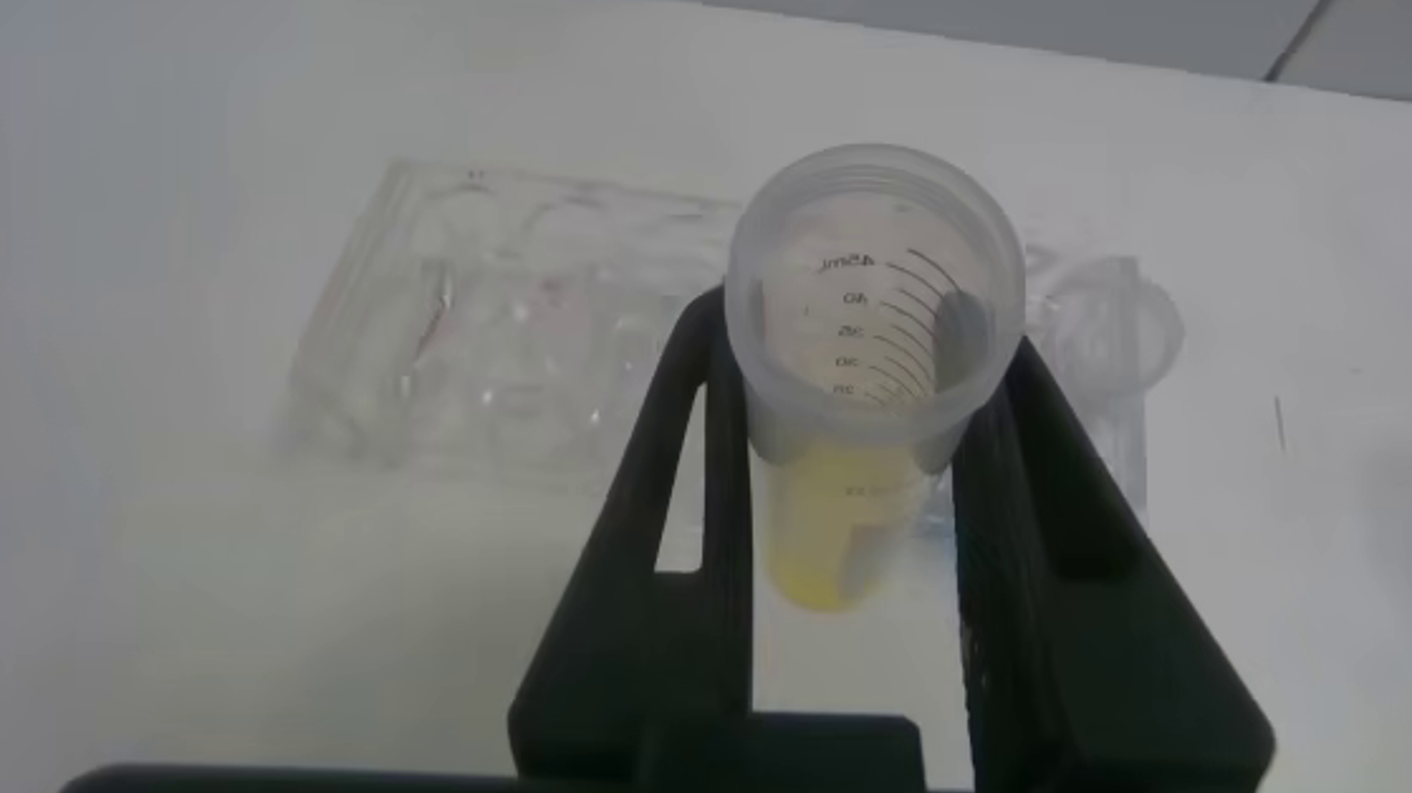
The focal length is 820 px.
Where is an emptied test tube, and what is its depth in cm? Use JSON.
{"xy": [875, 268], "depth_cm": 11.7}
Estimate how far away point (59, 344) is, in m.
0.304
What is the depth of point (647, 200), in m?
0.346
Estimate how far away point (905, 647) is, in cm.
26.3
